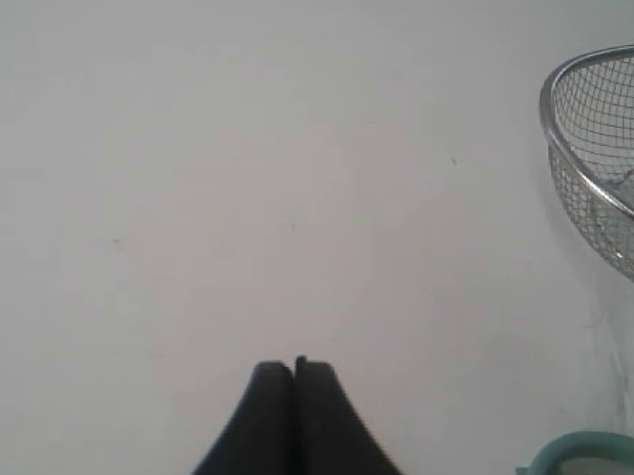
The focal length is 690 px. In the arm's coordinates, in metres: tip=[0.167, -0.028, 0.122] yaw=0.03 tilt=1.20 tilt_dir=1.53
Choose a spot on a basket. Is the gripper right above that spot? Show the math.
Basket: pixel (567, 153)
Where the gripper would land: below the image
Offset right in the image: about 0.151 m
Offset up in the image: about 0.209 m
Image right, in the arm's axes = (cos(yaw), sin(yaw)) = (cos(0.03), sin(0.03)) = (1.000, 0.030)
Image up, in the arm's axes = (-sin(yaw), cos(yaw)) = (-0.030, 1.000)
Move = offset right * image right + offset up * image up = 0.151 * (1.000, 0.030) + 0.209 * (-0.030, 1.000) = (0.145, 0.214) m
Target = tip + move = (0.167, -0.028) + (0.145, 0.214) = (0.312, 0.186) m
Length of the move = sqrt(0.145^2 + 0.214^2) = 0.258 m
Lined up (within 0.02 m)? 0.258 >= 0.02, so no
